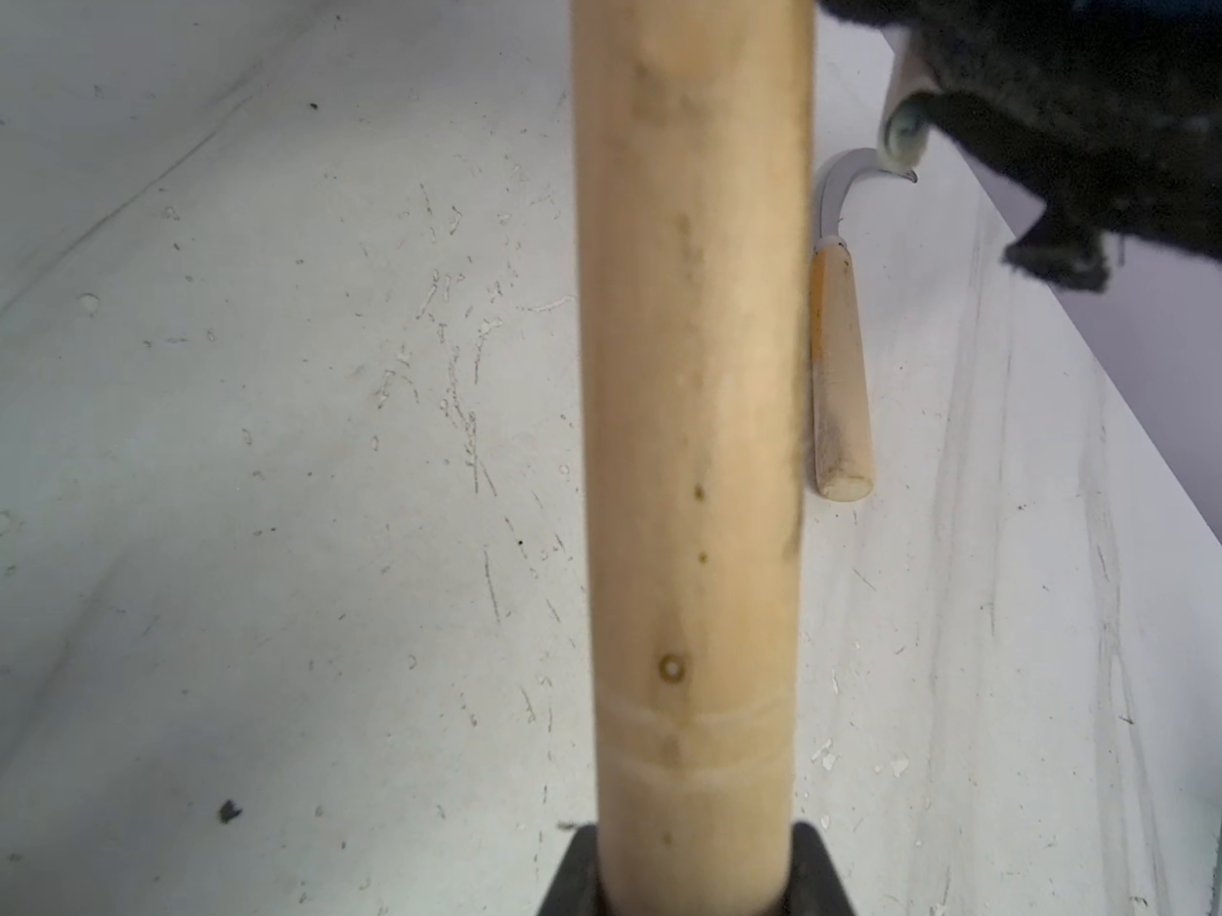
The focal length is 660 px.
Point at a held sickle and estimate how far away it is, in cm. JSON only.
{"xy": [695, 421], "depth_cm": 5.7}
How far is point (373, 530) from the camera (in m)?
0.179
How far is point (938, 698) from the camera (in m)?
0.279
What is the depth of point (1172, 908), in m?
0.316
